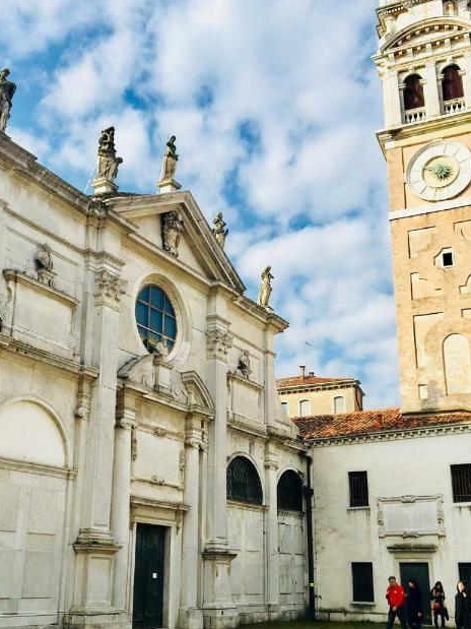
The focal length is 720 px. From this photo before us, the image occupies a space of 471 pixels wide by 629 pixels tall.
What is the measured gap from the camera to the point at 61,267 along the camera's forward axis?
1792 cm

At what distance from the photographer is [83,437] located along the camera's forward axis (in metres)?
17.1

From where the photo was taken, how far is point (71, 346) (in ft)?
57.6

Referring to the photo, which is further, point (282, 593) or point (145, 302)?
point (282, 593)

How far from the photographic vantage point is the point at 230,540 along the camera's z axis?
73.3 feet

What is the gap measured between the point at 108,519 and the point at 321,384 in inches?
1276

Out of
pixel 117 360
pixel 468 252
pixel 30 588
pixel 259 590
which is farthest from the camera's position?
pixel 468 252

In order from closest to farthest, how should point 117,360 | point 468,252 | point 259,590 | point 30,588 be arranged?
point 30,588 → point 117,360 → point 259,590 → point 468,252

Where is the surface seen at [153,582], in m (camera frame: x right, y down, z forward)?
(-2.19, 7.20, 18.96)

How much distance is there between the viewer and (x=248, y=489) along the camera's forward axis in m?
24.2

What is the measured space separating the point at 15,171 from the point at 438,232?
1962 centimetres

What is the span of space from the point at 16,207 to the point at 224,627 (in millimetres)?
12791

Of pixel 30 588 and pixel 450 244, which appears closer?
pixel 30 588

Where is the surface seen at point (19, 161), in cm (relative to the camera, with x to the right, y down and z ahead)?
(-496, -351, 1672)

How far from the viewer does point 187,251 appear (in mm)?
23393

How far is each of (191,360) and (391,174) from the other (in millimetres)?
15162

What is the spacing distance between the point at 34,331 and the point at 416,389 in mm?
17780

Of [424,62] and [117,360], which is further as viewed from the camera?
[424,62]

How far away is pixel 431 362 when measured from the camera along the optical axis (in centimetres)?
2951

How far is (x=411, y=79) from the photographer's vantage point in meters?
34.5

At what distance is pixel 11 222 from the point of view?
654 inches

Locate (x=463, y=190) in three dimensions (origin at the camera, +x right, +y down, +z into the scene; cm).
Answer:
(943, -510, 3101)

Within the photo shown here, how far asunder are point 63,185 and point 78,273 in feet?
7.23
